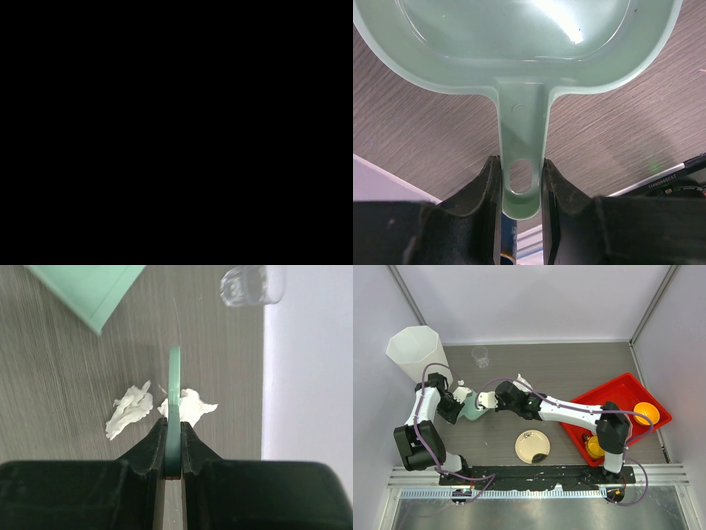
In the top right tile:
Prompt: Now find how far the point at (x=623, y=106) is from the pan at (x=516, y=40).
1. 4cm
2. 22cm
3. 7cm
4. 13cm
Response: 4

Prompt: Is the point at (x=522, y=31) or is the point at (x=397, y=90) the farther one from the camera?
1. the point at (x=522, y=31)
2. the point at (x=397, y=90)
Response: 2

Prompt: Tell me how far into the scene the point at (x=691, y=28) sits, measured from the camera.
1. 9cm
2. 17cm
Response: 2

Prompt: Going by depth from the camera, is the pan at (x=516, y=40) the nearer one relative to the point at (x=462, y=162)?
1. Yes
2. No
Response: 1

